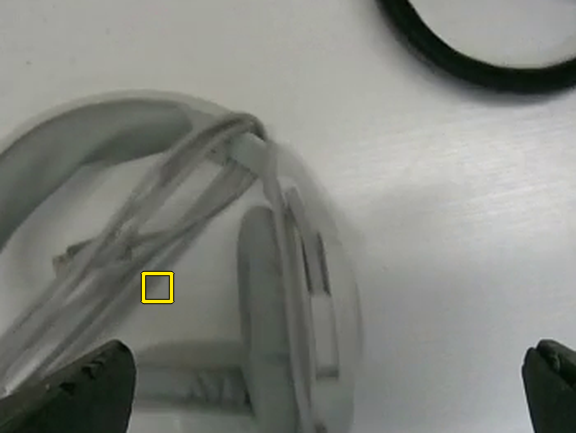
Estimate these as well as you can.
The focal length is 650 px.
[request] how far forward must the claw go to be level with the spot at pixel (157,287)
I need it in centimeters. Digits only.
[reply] 15.2
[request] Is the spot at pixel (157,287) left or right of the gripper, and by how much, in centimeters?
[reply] left by 10.1
